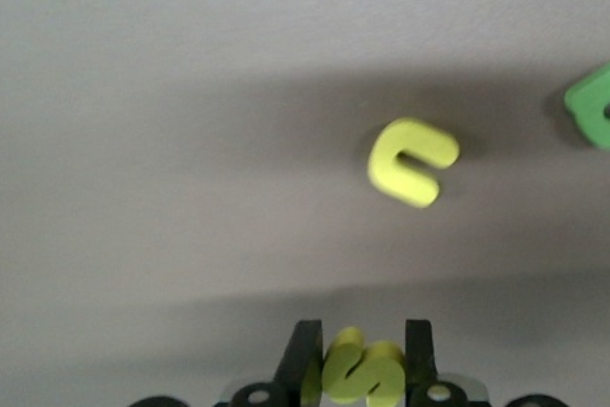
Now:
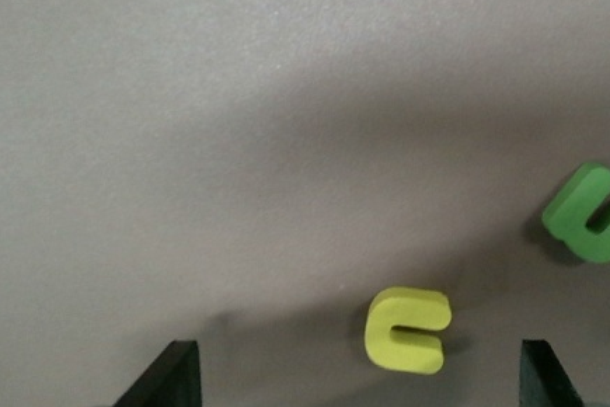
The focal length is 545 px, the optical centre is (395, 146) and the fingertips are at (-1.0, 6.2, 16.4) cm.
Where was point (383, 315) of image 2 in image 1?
[393, 140]
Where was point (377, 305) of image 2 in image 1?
[391, 129]
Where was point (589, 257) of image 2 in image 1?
[596, 140]
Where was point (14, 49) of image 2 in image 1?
out of view
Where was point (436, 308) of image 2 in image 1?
[445, 146]
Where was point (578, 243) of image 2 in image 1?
[591, 124]
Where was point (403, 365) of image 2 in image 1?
[399, 189]
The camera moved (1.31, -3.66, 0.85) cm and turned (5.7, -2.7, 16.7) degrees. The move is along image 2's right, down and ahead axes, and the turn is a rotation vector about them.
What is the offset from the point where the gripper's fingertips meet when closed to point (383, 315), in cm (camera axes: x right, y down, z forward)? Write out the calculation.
In image 1: (393, 140)
Lens distortion: small
Corrected for the turn = (393, 140) rotated by (-5.7, 2.7, -16.7) degrees = (425, 191)
Disparity in y = 191 − 315 = -124 px
Pixels from centre = 191 − 146 = 45 px
Depth = (focal length × move down − pixels from centre × move ahead) / disparity = (545 × (-3.66) − 45 × 0.85) / (-124) = (-1994.7 − 38.25) / (-124) = -2032.95 / (-124) = 16.4 cm
Right of the camera = (x − centre x) × depth / focal length = (383 − 395) × 16.4 / 545 = -0.4 cm
Down from the camera = (y − centre y) × depth / focal length = (315 − 146) × 16.4 / 545 = 5.1 cm
Offset = (right, down, depth) − fingertips = (-0.4, 5.1, 16.4) − (-1.0, 6.2, 16.4) = (0.6, -1.1, 0.0) cm
Between the fingers? maybe
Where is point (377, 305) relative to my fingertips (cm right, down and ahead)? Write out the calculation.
In image 1: (391, 129)
Lens distortion: small
Corrected for the turn = (391, 129) rotated by (-5.7, 2.7, -16.7) degrees = (420, 181)
Disparity in y = 181 − 305 = -124 px
Pixels from centre = 181 − 146 = 35 px
Depth = (focal length × move down − pixels from centre × move ahead) / disparity = (545 × (-3.66) − 35 × 0.85) / (-124) = (-1994.7 − 29.75) / (-124) = -2024.45 / (-124) = 16.3 cm
Right of the camera = (x − centre x) × depth / focal length = (377 − 395) × 16.3 / 545 = -0.5 cm
Down from the camera = (y − centre y) × depth / focal length = (305 − 146) × 16.3 / 545 = 4.8 cm
Offset = (right, down, depth) − fingertips = (-0.5, 4.8, 16.3) − (-1.0, 6.2, 16.4) = (0.5, -1.4, -0.1) cm
Between the fingers? maybe
